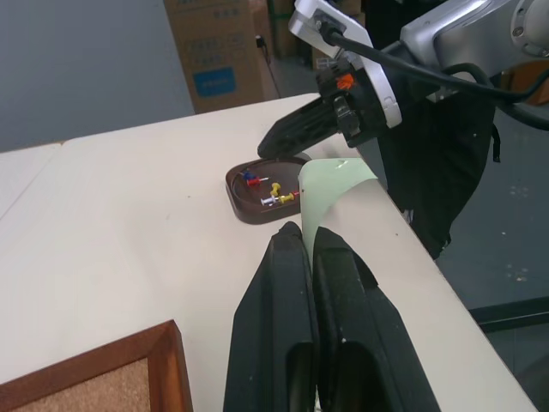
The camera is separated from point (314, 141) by 29.4 cm.
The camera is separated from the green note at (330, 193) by 8.9 cm.
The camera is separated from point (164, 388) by 17.4 cm.
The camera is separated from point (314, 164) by 9.6 cm.
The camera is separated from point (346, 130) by 24.5 cm.
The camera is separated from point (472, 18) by 22.3 cm.
